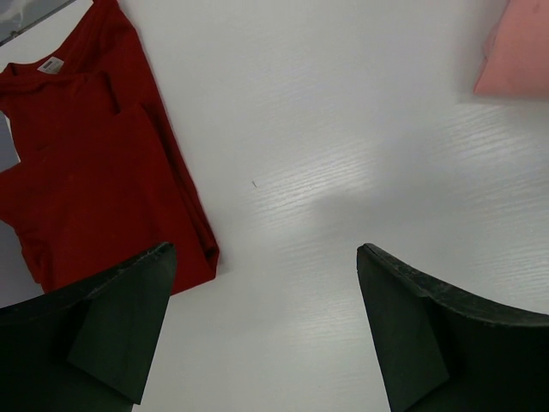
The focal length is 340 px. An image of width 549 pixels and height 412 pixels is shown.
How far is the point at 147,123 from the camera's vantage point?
311mm

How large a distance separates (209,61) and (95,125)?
0.129 m

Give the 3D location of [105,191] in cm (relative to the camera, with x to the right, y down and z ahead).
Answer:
(-16.6, -1.8, 32.3)

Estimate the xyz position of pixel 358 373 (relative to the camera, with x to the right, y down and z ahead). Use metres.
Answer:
(0.074, 0.149, 0.305)

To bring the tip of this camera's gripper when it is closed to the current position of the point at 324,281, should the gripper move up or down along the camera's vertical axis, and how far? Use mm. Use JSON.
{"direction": "down", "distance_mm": 48}

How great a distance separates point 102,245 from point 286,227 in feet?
0.604

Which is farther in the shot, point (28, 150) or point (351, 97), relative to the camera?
point (28, 150)

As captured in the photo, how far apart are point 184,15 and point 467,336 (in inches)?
13.93

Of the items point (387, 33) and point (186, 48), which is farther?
point (186, 48)

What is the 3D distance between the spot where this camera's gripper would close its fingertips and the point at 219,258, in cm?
19.5

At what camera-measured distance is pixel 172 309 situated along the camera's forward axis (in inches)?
14.05

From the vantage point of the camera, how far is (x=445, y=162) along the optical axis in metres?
0.266

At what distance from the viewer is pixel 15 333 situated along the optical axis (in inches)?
2.43

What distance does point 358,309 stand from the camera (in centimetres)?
29.8

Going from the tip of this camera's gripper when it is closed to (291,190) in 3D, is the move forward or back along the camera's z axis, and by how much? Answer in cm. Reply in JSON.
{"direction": "forward", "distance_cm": 15.6}

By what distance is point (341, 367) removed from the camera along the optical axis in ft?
1.012

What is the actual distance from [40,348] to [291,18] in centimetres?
30.2

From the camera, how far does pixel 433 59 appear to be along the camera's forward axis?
0.855 feet

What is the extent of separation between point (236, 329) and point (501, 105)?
0.302 metres

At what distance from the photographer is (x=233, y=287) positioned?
33.3cm

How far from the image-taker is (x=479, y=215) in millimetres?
262

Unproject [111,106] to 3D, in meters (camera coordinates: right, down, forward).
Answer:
(-0.167, -0.106, 0.336)

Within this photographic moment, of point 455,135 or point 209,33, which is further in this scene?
point 209,33

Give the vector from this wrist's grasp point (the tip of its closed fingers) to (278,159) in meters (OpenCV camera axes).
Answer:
(0.007, -0.063, 0.157)

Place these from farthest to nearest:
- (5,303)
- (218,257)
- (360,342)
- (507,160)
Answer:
(5,303) → (218,257) → (360,342) → (507,160)

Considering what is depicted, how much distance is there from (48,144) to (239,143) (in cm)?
21.7

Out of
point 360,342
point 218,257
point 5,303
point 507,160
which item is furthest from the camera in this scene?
point 5,303
